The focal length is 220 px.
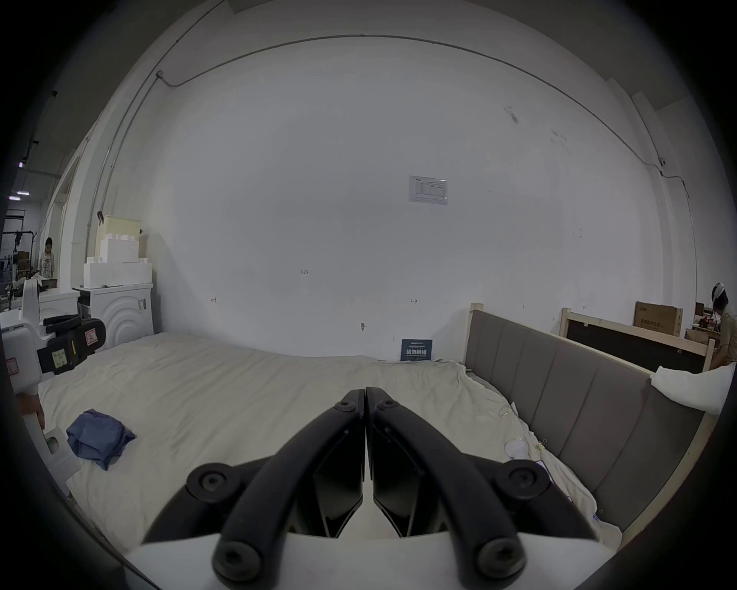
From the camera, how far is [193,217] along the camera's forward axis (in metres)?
1.134

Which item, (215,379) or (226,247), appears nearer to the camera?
(215,379)

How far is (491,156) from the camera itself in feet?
3.534

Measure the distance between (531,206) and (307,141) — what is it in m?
1.489

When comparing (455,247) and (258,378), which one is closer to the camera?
(258,378)

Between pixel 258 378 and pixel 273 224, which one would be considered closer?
pixel 258 378

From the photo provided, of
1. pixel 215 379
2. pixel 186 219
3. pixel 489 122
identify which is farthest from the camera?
pixel 186 219

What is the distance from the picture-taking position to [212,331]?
1.194m

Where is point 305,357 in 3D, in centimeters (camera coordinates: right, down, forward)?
(-33.8, 32.9, 110.2)

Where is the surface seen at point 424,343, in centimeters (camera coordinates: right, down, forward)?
(31.4, 27.1, 118.0)

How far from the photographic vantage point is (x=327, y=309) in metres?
1.173

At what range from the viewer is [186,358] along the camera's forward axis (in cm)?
81.7

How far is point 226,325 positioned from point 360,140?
1.405 metres

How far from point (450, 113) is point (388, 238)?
1.011 m

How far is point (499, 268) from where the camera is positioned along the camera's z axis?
113.8cm

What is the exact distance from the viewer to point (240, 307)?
117.9 cm

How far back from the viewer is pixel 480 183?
1099mm

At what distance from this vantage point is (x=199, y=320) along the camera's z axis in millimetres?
1192

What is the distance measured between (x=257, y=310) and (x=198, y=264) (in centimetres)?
56.3

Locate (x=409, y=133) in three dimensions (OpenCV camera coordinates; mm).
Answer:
(250, -989, 1080)

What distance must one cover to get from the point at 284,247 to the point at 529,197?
158.6 cm

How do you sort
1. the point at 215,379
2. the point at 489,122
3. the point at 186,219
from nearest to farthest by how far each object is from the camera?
the point at 215,379 < the point at 489,122 < the point at 186,219

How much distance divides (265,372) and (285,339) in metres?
0.342
